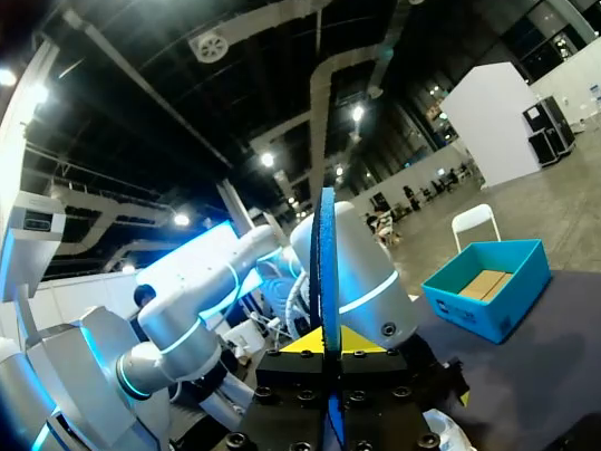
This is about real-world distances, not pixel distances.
The distance from the spot at pixel 230,118 to the spot at pixel 472,112 is 614 cm.
From the viewpoint of this photo, the spot at pixel 472,112 is 408 cm away.
Comparing the spot at pixel 242,335 and the spot at pixel 223,223, the smaller distance from the camera belongs to the spot at pixel 223,223.
The spot at pixel 200,333 lies at roughly 41 cm from the camera.
